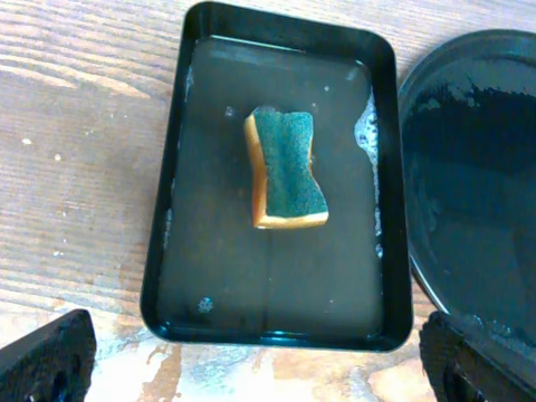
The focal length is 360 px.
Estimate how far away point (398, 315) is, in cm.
27.5
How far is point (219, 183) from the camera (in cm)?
29.7
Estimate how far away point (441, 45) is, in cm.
36.1
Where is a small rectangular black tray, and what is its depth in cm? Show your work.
Position in the image: (284, 288)
Edges: (271, 344), (319, 23)
Apparent size = √((319 - 271)² + (344 - 23)²) = 325 px
True size ≈ 27.3 cm
Distance = focal length × true size / apparent size = 360 × 27.3 / 325 = 30.2 cm
